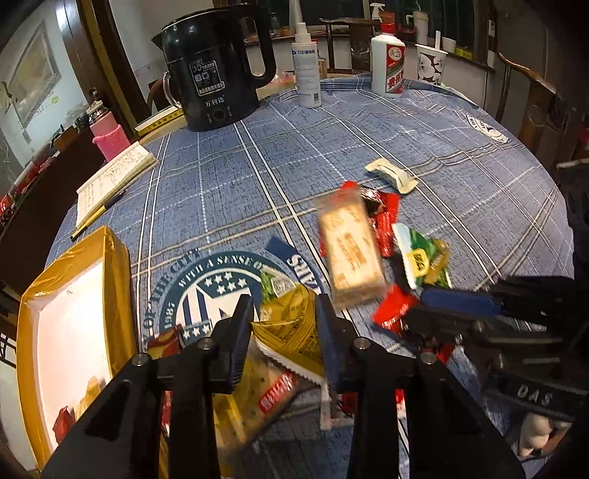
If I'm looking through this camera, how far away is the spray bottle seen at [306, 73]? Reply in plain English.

The spray bottle seen at [306, 73] is at a depth of 32.2 cm.

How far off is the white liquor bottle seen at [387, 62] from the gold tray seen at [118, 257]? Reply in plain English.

Between the gold tray seen at [118, 257] and the white liquor bottle seen at [387, 62], the distance is 57.2 cm.

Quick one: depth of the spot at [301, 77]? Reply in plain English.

Along the camera's viewing axis, the spot at [301, 77] is 33.0 cm out.

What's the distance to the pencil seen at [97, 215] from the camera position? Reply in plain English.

The estimated depth of the pencil seen at [97, 215] from the camera is 27.4 cm.

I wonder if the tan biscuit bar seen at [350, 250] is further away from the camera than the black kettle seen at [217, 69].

No

